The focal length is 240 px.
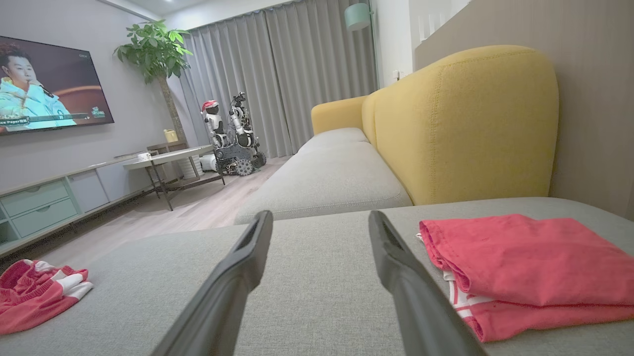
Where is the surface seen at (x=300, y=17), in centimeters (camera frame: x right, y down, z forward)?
(-24.3, -249.1, 332.5)

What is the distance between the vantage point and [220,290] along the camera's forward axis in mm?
71

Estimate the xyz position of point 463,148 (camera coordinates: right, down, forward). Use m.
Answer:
(0.341, -0.116, 0.570)

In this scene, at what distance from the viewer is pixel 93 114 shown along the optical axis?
228.5 cm

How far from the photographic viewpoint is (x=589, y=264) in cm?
23.9

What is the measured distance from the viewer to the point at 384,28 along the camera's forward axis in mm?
2514

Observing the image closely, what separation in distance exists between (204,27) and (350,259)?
4382 millimetres

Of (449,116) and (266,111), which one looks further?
(266,111)

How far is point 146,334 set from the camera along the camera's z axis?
0.293 m

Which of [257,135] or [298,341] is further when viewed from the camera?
[257,135]

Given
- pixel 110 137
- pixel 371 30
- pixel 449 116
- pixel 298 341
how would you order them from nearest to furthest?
pixel 298 341 < pixel 449 116 < pixel 110 137 < pixel 371 30

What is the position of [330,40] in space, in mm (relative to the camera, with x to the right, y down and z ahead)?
(169, -2189, 3374)

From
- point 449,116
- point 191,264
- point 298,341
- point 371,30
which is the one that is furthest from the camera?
point 371,30

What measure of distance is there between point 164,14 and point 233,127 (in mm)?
2172

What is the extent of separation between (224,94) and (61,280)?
3912mm

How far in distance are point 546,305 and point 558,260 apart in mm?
59

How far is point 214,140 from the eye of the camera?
3.610 meters

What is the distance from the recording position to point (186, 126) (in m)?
3.731

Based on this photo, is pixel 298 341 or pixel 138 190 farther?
pixel 138 190

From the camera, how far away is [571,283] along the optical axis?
0.745 feet

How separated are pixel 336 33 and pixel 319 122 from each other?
1452mm

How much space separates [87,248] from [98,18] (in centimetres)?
255.7

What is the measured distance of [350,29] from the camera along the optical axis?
117.27 inches
